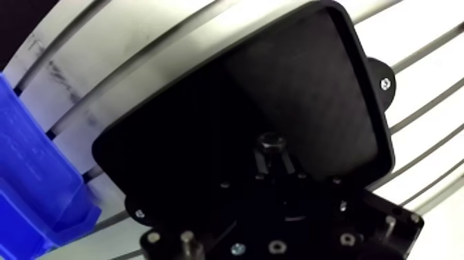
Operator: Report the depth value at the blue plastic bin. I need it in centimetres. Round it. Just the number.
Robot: 16
